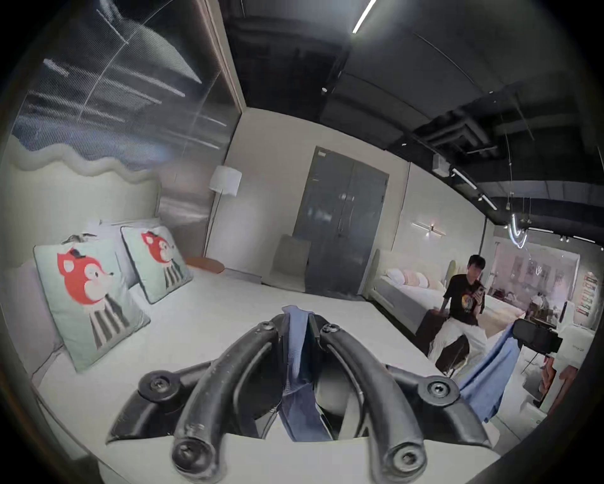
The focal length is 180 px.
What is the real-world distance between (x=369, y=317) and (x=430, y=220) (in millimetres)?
3154

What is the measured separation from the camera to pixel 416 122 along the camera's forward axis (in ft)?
5.77

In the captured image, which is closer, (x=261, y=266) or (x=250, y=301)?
(x=250, y=301)

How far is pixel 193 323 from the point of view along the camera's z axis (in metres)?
0.66

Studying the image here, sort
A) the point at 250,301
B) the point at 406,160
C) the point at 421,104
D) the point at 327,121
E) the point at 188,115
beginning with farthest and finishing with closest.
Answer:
the point at 406,160 → the point at 327,121 → the point at 421,104 → the point at 188,115 → the point at 250,301

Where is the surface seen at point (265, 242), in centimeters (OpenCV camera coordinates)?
(-58.1, 1.0, 283.4)

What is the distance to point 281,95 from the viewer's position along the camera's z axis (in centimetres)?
250.1

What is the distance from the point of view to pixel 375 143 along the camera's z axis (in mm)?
2757

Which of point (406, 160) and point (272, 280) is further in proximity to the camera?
point (406, 160)

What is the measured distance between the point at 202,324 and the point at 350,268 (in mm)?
2780

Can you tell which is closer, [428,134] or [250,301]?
[250,301]

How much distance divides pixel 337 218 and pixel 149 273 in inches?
106.40

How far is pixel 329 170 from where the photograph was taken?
280.7 cm

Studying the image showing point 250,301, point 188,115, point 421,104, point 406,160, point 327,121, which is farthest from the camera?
point 406,160

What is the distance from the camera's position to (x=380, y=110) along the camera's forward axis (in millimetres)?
1855

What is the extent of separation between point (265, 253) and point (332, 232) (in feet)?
3.79

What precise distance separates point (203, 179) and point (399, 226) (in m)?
3.37

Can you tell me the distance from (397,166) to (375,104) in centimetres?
150.9

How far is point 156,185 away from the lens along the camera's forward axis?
3.459ft

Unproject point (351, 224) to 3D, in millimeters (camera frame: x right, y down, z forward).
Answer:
(856, -298, 2997)

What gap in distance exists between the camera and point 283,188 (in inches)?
108.39

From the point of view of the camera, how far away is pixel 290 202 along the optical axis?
9.189 ft

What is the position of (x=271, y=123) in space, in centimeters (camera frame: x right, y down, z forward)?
(-51.8, -198.2, 255.8)
